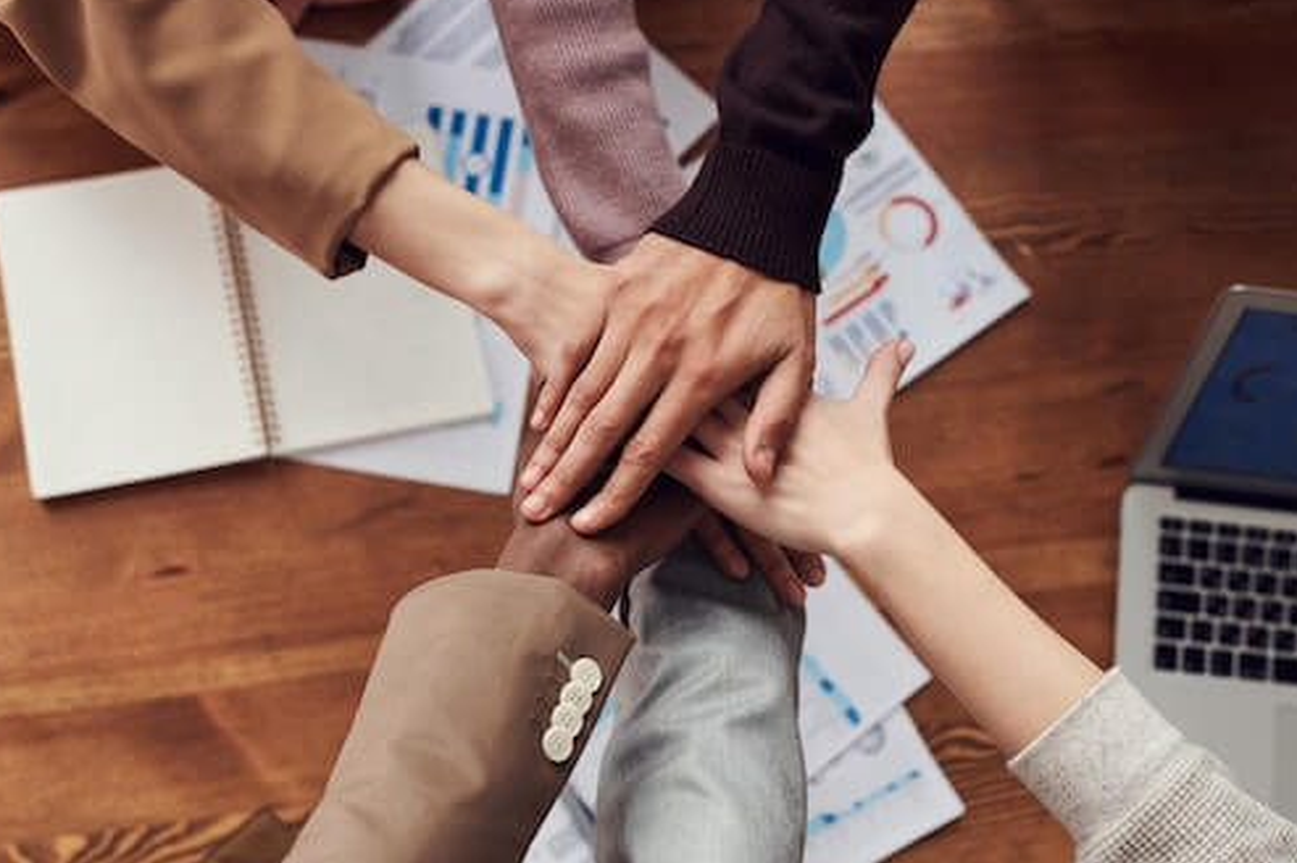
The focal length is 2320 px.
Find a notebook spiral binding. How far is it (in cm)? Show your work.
Pixel: (245, 327)
Edge pixels: (214, 201), (272, 451)
Size in the image = √((272 − 214)² + (451 − 201)²) = 257 px
Real size ≈ 16.4 cm
Depth = focal length × real size ÷ size in the image = 2320 × 16.4 ÷ 257 = 148.0 cm
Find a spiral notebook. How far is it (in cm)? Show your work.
Pixel: (206, 338)
Edge pixels: (6, 301), (485, 385)
Size in the image = √((485 − 6)² + (385 − 301)²) = 486 px
Real size ≈ 31.1 cm
Depth = focal length × real size ÷ size in the image = 2320 × 31.1 ÷ 486 = 148.5 cm
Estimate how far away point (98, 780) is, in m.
1.436
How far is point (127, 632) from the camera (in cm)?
145.4
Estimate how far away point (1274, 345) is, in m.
1.297
